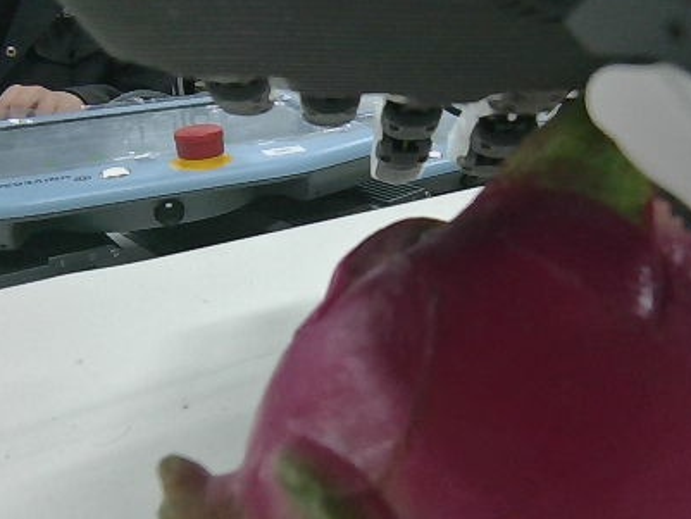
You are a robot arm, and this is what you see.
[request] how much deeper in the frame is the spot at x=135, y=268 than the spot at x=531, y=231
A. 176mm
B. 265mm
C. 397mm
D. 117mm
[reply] B.
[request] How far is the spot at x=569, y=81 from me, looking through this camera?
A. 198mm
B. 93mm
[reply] B.
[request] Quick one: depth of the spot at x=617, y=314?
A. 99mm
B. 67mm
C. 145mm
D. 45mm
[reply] A.
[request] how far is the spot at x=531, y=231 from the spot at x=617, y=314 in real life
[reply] 15mm
